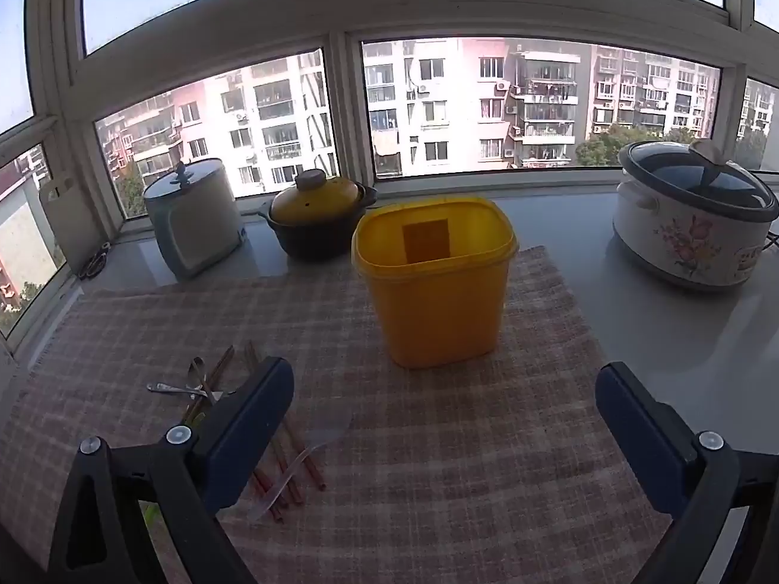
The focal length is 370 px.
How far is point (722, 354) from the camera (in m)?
0.34
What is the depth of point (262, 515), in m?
0.23
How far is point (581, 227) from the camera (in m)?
0.60
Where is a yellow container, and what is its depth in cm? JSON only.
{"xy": [449, 297], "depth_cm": 30.9}
